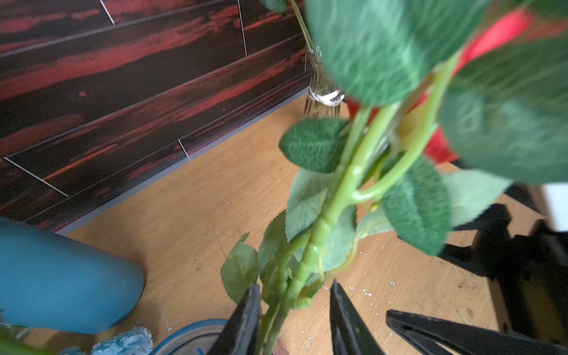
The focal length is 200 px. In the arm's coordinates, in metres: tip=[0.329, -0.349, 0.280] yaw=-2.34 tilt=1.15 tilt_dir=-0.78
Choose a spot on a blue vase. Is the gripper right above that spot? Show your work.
Blue vase: at (69, 287)
Spot straight below the gripper: (288, 333)
Gap right in the picture: about -0.255 m
Gap up in the picture: about 0.035 m
Picture right, in the arm's axes = (cos(yaw), sin(yaw)) = (cos(-2.34), sin(-2.34)) = (-0.696, -0.718)
Picture up, in the arm's axes = (-sin(yaw), cos(yaw)) = (0.718, -0.696)
Move = gap right * picture right + gap up * picture up = -0.255 * (-0.696, -0.718) + 0.035 * (0.718, -0.696) = (0.203, 0.159) m
New position = tip + move = (0.329, -0.349) + (0.203, 0.159) = (0.532, -0.190) m
Distance to move = sqrt(0.203^2 + 0.159^2) = 0.258 m
Lined up (within 0.02 m)? 0.258 >= 0.02, so no
